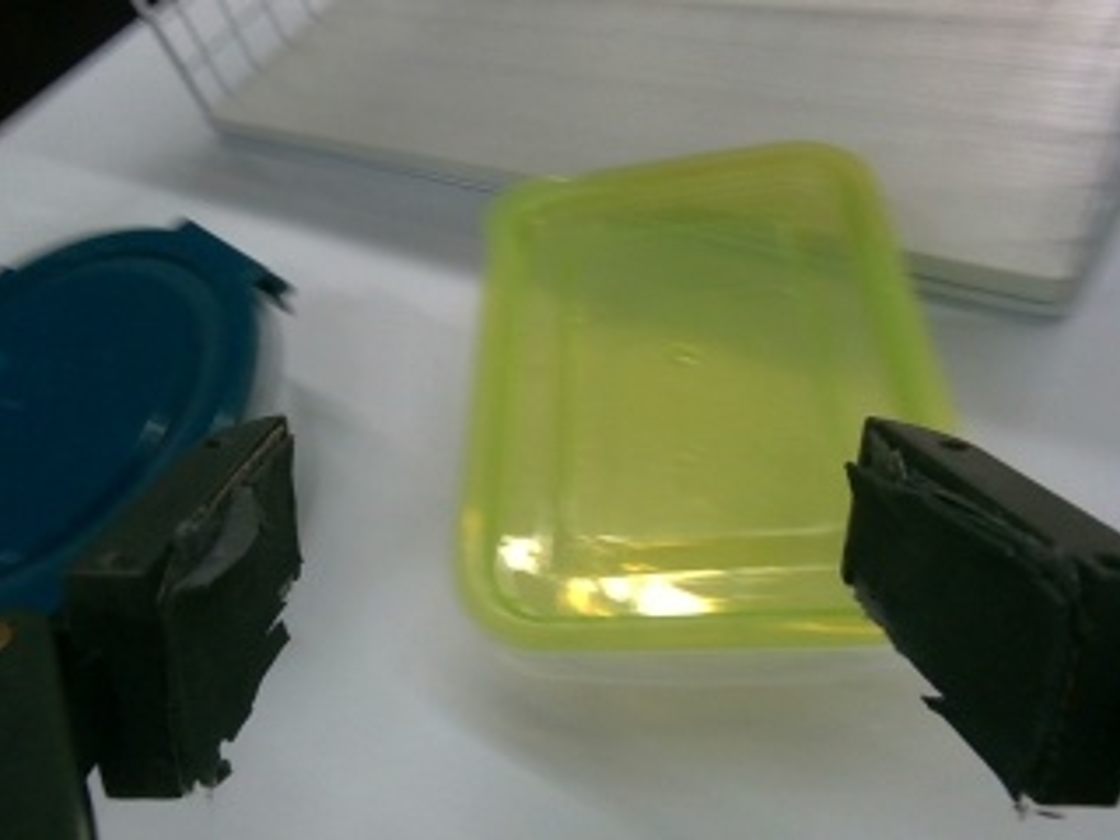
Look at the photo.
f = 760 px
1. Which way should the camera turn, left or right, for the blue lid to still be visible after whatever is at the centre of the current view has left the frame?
Left.
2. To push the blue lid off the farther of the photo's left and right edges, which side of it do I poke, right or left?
Left.
